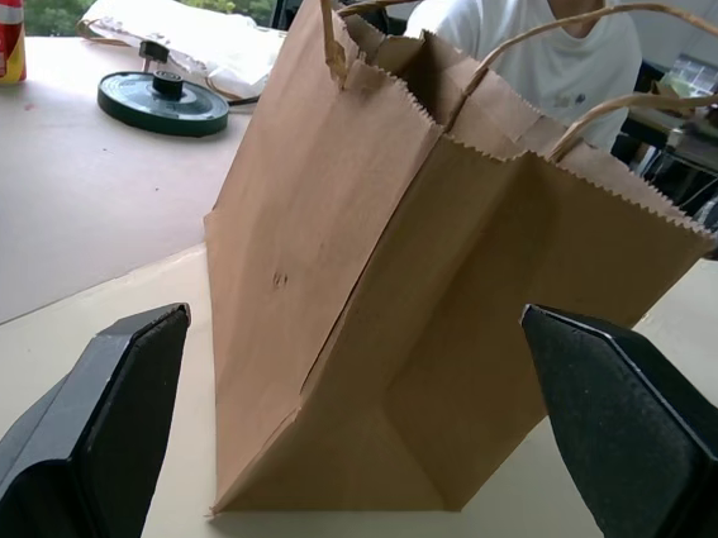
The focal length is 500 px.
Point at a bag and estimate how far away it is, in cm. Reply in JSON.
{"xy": [419, 281], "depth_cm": 12.5}
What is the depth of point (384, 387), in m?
0.149
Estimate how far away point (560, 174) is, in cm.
11.5
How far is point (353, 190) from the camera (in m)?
0.133
